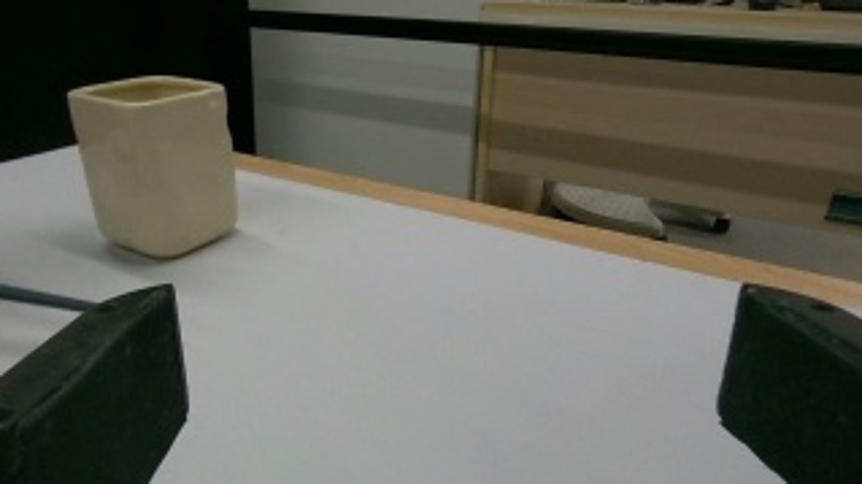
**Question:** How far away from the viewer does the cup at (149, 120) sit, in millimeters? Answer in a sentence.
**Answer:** The range from the camera to the cup at (149, 120) is 353 millimeters.

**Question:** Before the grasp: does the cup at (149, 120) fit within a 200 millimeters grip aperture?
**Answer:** Yes

